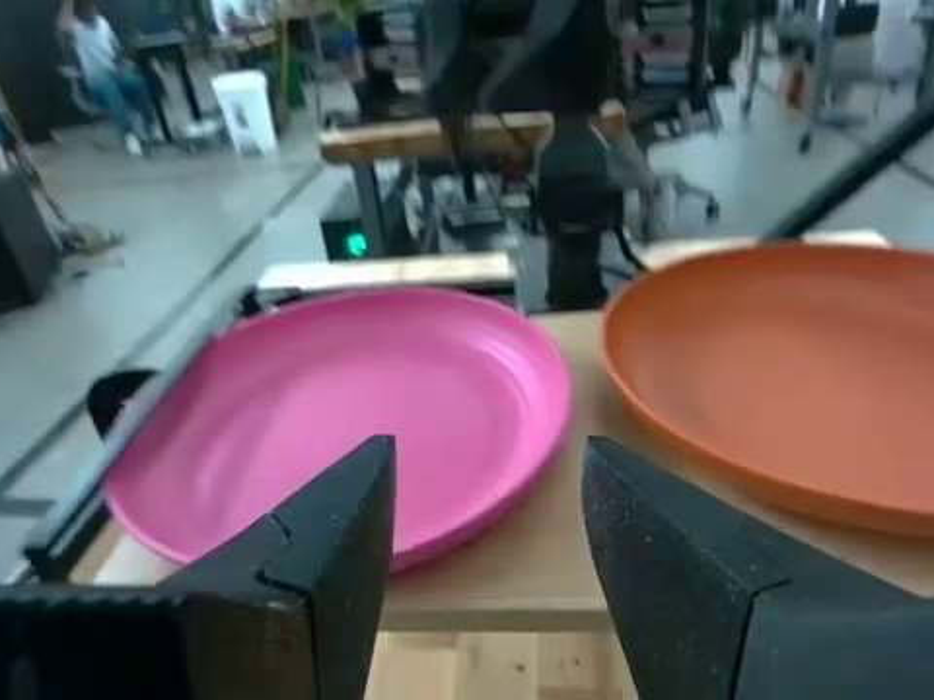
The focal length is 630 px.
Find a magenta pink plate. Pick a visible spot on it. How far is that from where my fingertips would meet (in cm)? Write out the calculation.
Where the fingertips would meet: at (498, 465), depth ≈ 11.0 cm
Magenta pink plate: at (421, 366), depth ≈ 31.4 cm
Forward = object depth − fingertip depth = 31.4 − 11.0 = 20.4 cm
Right of the fingertips ≈ -1.9 cm
Down from the fingertips ≈ -1.3 cm
Distance = √(forward² + right² + down²) = √(20.4² + (-1.9)² + (-1.3)²) = 20.5 cm
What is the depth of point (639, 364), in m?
0.279
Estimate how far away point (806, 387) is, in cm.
26.6
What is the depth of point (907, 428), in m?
0.235
